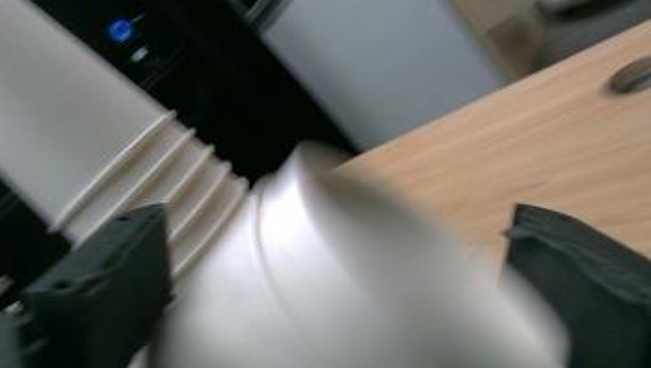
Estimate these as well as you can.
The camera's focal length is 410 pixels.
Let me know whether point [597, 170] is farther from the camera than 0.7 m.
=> No.
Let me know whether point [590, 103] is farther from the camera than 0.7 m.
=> No.
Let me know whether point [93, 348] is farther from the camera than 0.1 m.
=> No.
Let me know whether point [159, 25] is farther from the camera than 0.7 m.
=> Yes.
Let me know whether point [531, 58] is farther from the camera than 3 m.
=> No.
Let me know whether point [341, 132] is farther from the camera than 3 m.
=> No.
